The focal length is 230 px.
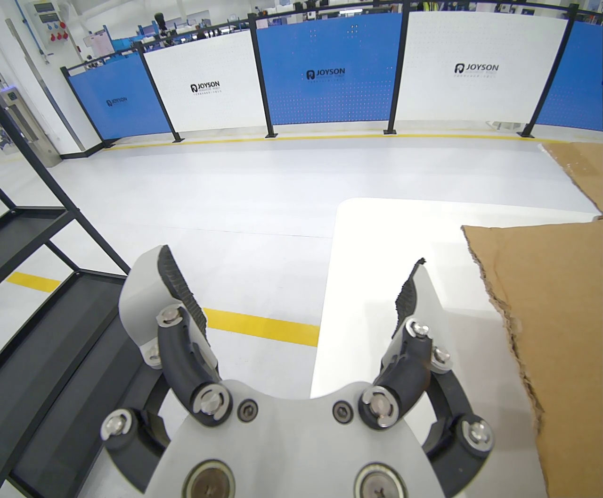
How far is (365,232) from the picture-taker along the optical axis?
41.3cm

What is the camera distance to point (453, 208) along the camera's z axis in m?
0.438

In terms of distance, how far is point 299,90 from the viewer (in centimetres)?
240.5

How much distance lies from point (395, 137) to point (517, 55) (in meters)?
1.242

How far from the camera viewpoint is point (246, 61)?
7.607 ft

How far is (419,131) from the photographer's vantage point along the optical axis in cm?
238.8

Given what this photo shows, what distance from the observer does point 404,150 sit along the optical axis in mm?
2115

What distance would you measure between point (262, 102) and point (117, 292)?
101.02 inches

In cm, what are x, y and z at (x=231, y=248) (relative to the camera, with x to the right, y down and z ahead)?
(-39.3, -2.8, 144.9)

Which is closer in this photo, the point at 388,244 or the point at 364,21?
the point at 388,244

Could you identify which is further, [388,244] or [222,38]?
[222,38]

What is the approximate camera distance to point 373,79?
2186 millimetres

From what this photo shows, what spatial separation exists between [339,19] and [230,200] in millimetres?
1944

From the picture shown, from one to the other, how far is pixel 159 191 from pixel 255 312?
5.502 feet

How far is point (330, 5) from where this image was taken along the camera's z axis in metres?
1.910

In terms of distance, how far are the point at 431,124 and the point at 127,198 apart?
319.4 centimetres

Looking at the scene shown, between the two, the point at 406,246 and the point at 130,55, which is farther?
the point at 130,55

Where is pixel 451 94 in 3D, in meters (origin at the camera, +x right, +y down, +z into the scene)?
(1.568, -1.563, 2.110)

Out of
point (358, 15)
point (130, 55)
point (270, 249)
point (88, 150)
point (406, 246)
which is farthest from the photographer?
point (88, 150)

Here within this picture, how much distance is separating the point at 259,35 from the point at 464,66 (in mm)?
1991

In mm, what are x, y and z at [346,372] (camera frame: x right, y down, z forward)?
(61, 138, 256)

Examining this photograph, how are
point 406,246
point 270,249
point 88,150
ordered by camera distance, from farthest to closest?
point 88,150 > point 270,249 > point 406,246

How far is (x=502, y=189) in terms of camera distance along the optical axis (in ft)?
5.075
